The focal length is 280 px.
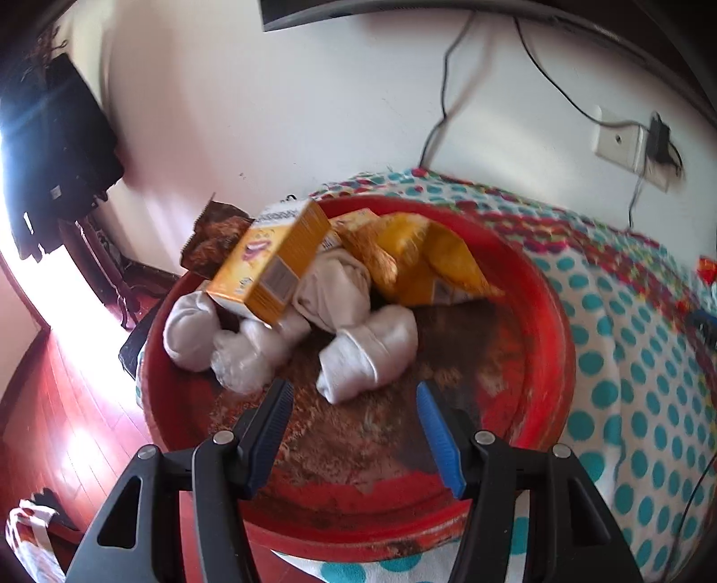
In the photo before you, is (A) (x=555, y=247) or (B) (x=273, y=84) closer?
(A) (x=555, y=247)

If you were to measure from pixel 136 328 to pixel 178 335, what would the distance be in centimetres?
45.6

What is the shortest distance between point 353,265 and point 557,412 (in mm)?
156

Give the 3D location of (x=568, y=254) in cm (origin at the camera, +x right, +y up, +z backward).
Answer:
(25.3, 6.3, -24.6)

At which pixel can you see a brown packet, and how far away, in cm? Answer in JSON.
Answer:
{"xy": [213, 235], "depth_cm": 20.0}

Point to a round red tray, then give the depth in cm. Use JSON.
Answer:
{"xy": [549, 314], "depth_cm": 16.6}

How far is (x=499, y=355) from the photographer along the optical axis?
0.18 m

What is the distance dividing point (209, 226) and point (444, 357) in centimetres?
21.8

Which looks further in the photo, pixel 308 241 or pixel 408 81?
pixel 408 81

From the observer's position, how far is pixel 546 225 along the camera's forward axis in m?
0.30

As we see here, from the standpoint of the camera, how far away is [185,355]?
0.545ft

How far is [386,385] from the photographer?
178 mm

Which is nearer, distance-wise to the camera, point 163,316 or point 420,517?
point 420,517

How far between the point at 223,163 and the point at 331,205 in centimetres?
50.8

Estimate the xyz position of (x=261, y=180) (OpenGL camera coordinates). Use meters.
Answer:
(-0.226, 0.312, -0.592)

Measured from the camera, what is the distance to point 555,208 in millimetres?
338

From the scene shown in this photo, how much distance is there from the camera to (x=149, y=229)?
1.04 m

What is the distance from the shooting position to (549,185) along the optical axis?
0.34 metres

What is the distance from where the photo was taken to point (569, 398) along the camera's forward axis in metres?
0.11
